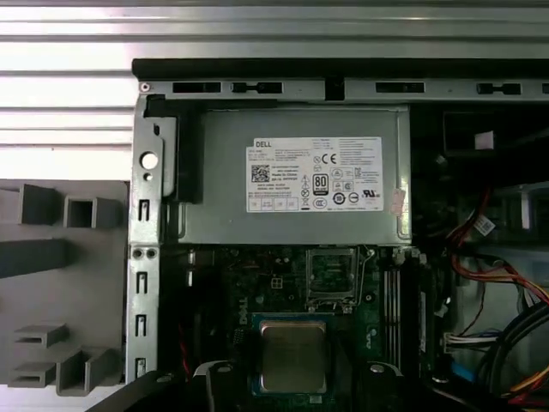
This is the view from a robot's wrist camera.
Operator: At what distance from the camera does the surface at (259, 85) appear?
(a) 43 mm (b) 20 mm (c) 187 mm (d) 89 mm
Robot: c
Operator: What's the range from the camera to the surface at (14, 293)?
(a) 596 mm (b) 198 mm (c) 344 mm
Robot: c
Operator: From where this photo was taken, how far away is the surface at (35, 138)?
(a) 359 mm (b) 92 mm (c) 181 mm
Robot: a
